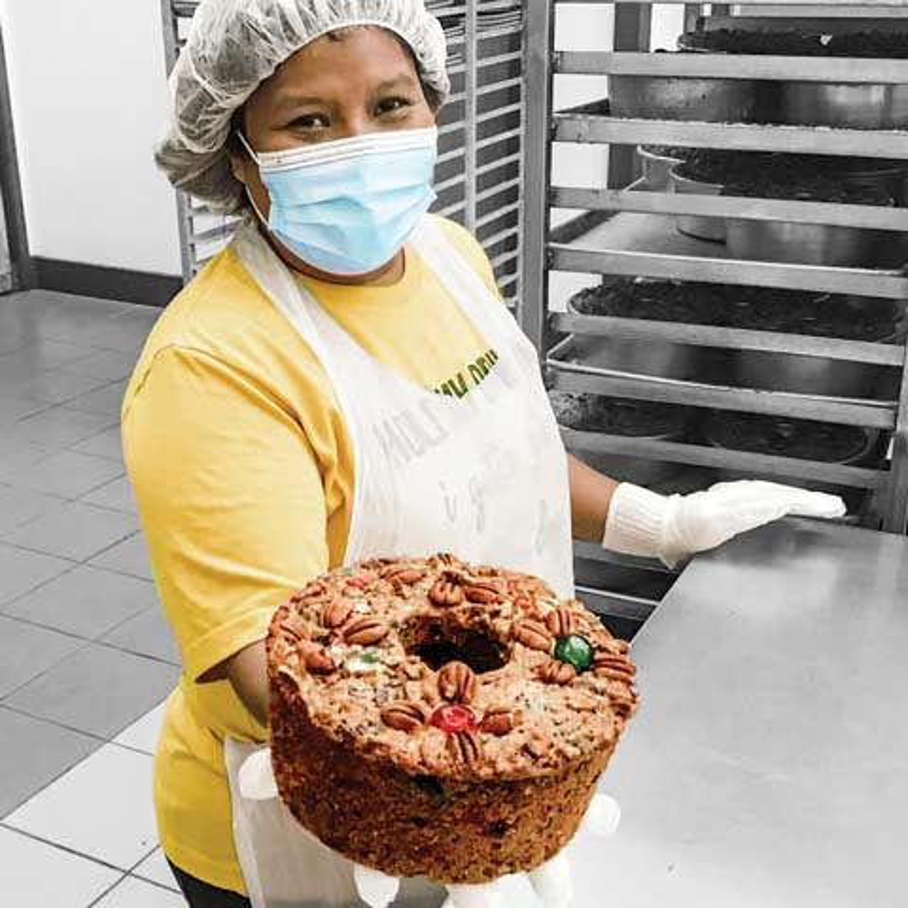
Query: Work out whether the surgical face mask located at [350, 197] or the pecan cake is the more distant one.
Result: The surgical face mask.
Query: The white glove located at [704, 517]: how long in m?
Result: About 0.23m.
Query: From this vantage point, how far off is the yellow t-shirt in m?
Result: About 1.33m.
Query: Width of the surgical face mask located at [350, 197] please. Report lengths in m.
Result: About 0.14m.
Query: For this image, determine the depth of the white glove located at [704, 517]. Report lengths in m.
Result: About 1.77m.
